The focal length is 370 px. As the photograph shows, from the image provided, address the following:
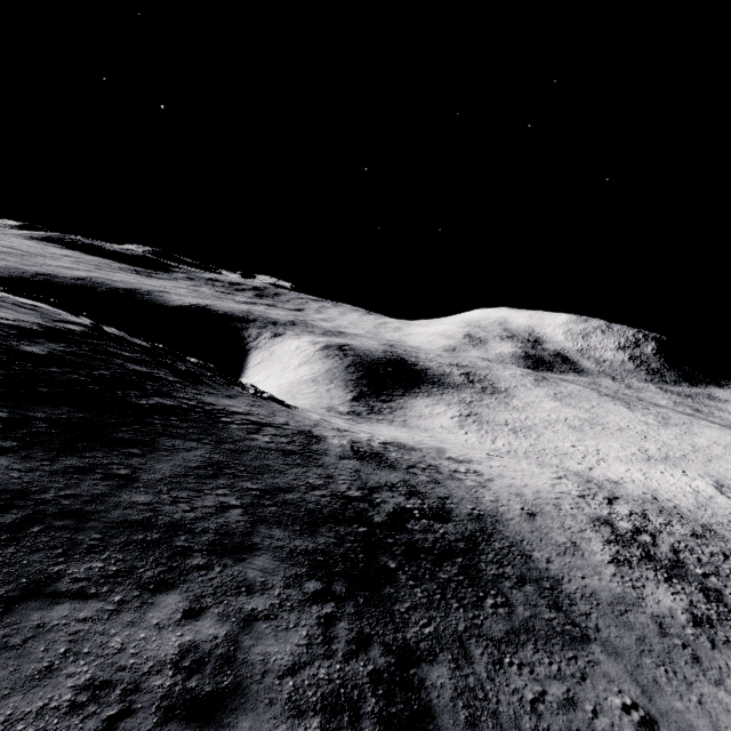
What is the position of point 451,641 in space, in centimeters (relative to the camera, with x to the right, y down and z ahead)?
(247, 789, 1046)

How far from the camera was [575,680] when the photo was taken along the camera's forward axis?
10.7 meters

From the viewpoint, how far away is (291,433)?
2170 cm

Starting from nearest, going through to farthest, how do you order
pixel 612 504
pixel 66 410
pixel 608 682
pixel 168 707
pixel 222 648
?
1. pixel 168 707
2. pixel 222 648
3. pixel 608 682
4. pixel 66 410
5. pixel 612 504

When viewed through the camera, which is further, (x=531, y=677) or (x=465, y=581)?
(x=465, y=581)

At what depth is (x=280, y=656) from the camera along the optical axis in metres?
7.91

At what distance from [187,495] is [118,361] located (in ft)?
40.7

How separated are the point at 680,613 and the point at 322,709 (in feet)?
58.6

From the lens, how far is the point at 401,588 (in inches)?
466

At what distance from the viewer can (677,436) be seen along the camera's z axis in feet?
208

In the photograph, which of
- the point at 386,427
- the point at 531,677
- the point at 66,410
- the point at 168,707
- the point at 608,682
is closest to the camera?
the point at 168,707

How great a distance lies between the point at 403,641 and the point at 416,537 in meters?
5.78

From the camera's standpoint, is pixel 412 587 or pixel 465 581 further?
pixel 465 581

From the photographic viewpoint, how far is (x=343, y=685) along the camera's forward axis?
783 centimetres

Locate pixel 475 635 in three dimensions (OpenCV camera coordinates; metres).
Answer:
(3.35, 8.21, 11.11)

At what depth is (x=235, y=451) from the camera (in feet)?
52.9

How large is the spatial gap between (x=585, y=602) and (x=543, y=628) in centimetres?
398

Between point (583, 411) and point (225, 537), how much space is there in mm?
84113

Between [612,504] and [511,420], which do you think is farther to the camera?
[511,420]

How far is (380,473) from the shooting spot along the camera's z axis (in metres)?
21.0

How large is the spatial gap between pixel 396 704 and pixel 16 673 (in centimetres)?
699

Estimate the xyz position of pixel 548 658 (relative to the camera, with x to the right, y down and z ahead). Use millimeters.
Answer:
(5631, 8999, 11227)

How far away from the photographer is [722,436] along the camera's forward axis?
65438mm
